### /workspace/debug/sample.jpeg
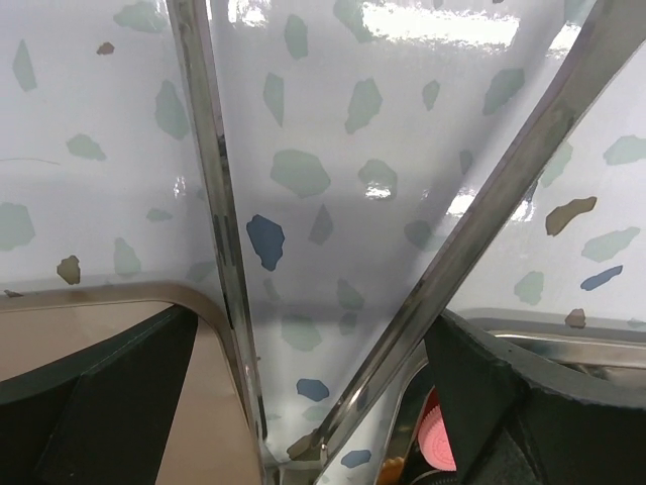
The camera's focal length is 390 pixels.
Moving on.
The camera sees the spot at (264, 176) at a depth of 13.1 cm.
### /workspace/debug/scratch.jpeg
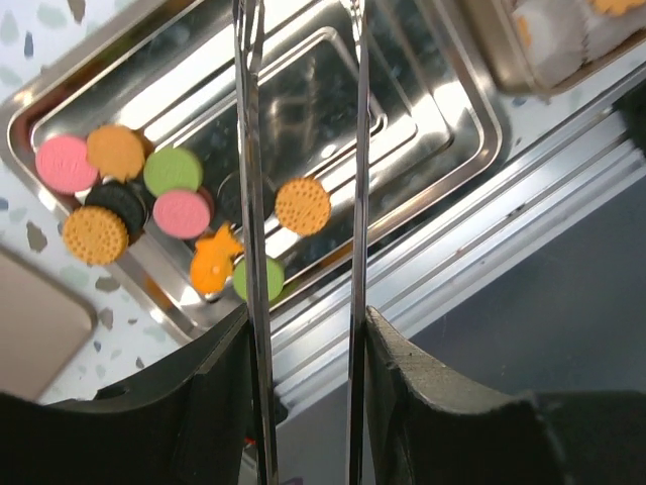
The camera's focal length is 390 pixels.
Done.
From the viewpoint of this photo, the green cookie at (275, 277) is 34.8 cm away.
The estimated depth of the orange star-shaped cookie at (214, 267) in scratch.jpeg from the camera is 33.4 cm.
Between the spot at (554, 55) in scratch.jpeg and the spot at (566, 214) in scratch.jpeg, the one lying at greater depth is the spot at (566, 214) in scratch.jpeg.
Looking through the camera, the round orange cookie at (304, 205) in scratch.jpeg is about 32.8 cm away.
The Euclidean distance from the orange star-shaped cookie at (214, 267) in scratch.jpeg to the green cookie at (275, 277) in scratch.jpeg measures 5.3 cm.
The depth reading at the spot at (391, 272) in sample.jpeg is 14.8 cm.
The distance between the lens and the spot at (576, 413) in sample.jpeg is 6.0 cm.
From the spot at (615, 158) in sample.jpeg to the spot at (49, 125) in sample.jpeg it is 18.5 cm.
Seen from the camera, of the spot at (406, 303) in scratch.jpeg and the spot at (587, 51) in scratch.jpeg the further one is the spot at (406, 303) in scratch.jpeg.
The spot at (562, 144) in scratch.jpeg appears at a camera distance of 34.7 cm.
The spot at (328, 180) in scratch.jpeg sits 33.6 cm from the camera.
